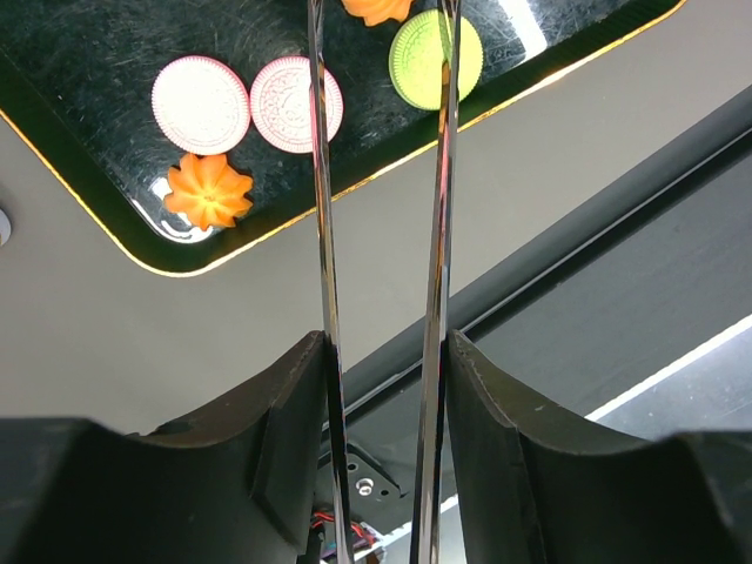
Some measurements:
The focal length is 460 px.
Operator: Robot self-check: advance 20 centimeters in gripper direction; still short of the orange flower near [208, 190]?
Robot: Nope.
Operator: Looking at the image, is the orange flower near [208, 190] situated on the gripper's left or right?
Robot: left
